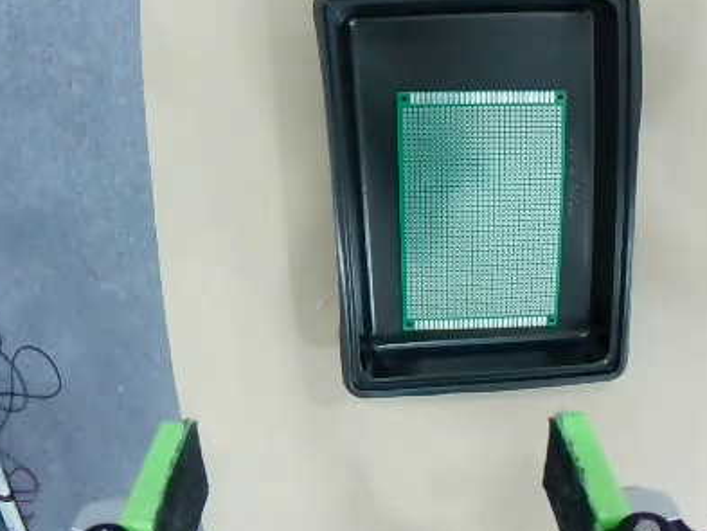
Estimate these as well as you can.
How wide is the green perforated circuit board from the gripper's point of view? Answer in mm. No need to be exact. Digits only. 80
How long is the green perforated circuit board from one end to the other? Answer in mm. No need to be exact. Digits only. 119
So how far away from us is the shallow black plastic tray in this picture? Answer in mm. No need to be exact. Digits only. 284
Let me know the depth of the green perforated circuit board. Answer in mm. No need to be exact. Digits only. 301
